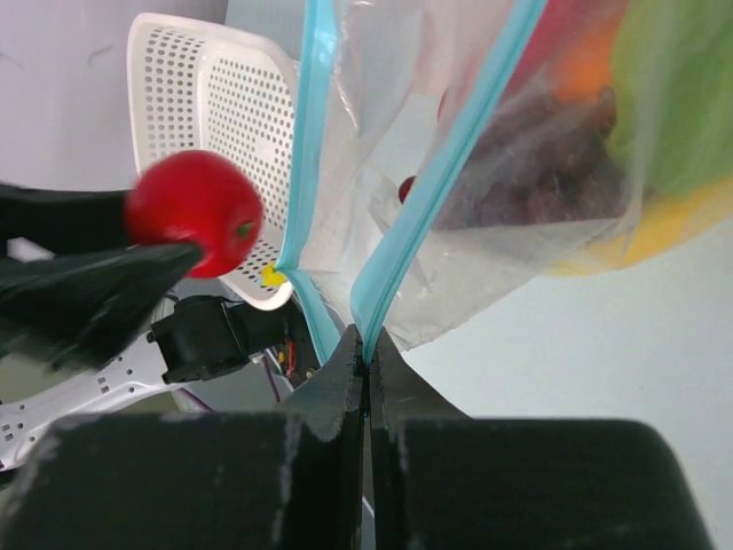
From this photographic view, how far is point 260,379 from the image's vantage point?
0.659 metres

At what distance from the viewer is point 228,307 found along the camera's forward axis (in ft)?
1.700

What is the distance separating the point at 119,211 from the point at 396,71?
0.227m

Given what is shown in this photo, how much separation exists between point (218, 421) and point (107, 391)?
0.501 m

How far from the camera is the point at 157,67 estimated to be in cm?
54.1

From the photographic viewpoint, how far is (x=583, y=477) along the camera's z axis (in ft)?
0.104

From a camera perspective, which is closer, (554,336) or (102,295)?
(102,295)

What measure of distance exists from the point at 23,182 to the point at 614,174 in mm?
665

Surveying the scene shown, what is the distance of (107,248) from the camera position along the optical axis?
29.0cm

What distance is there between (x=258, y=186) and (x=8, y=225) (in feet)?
1.039

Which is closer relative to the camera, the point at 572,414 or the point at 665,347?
the point at 665,347

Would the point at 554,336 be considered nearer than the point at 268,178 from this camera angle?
Yes

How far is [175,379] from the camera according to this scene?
1.504ft

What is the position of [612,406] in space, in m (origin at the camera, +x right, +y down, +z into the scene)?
(0.164, 0.087, 0.303)

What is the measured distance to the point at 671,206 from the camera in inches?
9.65

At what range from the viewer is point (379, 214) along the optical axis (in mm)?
404

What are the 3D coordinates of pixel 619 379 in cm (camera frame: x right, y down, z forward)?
(16.5, 6.7, 29.6)

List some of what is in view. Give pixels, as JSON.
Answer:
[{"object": "small clear zip-top bag", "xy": [538, 246]}]
